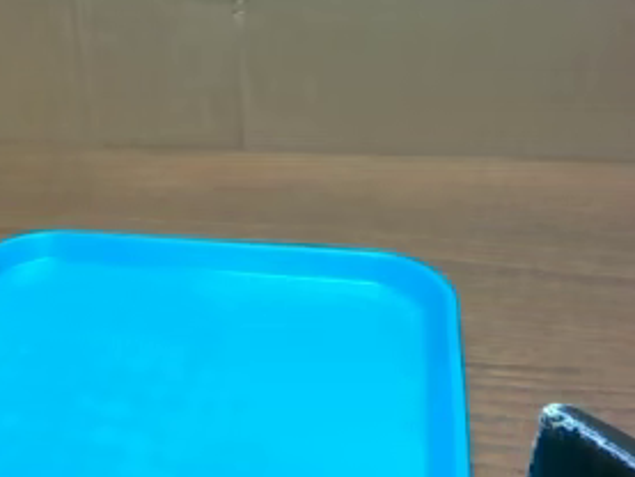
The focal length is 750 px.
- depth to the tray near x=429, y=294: 43.1 cm
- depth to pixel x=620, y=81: 57.9 cm
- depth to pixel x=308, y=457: 34.1 cm
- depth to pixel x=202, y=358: 39.7 cm
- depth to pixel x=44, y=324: 42.3 cm
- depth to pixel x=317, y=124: 62.9 cm
